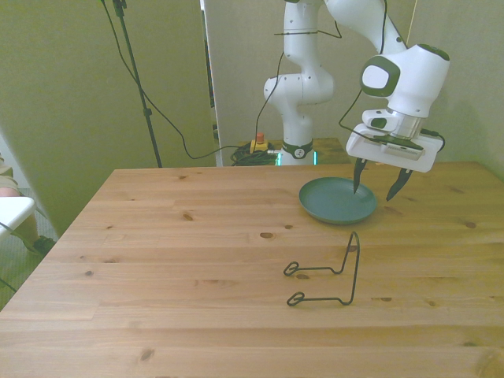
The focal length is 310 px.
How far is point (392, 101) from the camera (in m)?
0.664
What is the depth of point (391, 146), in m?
0.702
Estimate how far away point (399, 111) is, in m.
0.659
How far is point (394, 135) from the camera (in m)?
0.678
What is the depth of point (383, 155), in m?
0.713
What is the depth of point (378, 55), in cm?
67.7
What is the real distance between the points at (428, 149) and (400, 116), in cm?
11.2
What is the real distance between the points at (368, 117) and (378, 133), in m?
0.043
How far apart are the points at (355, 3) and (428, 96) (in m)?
0.292
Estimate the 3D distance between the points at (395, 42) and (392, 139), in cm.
26.3
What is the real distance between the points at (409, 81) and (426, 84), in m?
0.033
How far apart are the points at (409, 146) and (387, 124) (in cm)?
8.5
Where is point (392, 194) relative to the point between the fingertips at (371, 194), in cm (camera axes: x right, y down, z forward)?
4.4, -0.2, -2.3
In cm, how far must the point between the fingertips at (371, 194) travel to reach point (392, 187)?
5.3
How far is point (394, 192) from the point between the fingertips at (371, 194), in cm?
5.3
